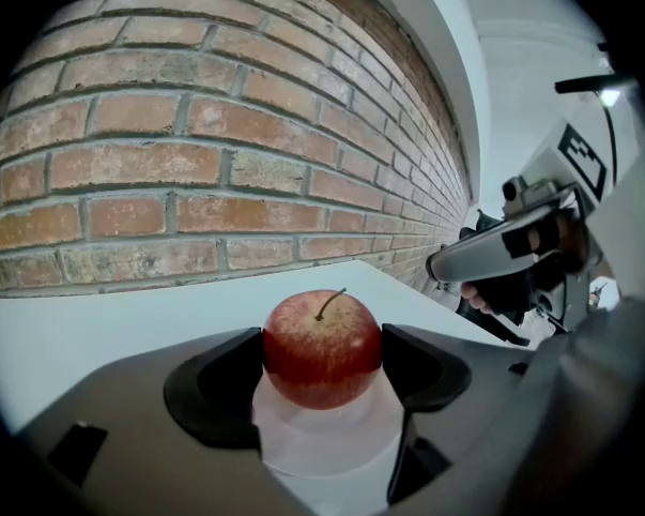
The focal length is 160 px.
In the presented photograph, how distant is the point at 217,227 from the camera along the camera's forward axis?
0.187 metres

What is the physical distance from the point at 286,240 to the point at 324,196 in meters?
0.103

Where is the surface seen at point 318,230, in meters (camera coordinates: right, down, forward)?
(-0.008, -0.051, 0.295)

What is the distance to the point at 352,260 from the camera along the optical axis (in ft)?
1.311

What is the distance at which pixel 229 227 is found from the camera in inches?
7.74

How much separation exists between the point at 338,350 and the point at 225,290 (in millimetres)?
193

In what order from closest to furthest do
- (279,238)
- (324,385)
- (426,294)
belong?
(324,385), (279,238), (426,294)

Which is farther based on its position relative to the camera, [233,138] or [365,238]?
[365,238]

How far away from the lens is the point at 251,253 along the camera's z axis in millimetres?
231

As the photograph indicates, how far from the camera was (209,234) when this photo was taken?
183 millimetres

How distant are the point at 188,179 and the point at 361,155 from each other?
29.4cm

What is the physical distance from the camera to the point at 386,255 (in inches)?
20.39

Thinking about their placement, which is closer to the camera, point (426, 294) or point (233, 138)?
point (233, 138)

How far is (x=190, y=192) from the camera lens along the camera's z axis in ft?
0.494

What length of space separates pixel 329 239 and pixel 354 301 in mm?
239

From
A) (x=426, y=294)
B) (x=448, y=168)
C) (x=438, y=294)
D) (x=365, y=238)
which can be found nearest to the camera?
(x=365, y=238)

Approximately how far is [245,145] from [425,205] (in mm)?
687

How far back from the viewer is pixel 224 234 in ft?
0.643

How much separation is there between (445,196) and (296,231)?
98.3cm

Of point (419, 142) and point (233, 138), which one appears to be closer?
point (233, 138)

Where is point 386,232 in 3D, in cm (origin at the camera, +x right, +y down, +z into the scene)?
(19.2, -7.5, 46.0)

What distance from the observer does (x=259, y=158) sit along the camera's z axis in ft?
0.605

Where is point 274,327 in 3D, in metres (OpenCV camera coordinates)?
(-0.024, 0.035, 0.077)
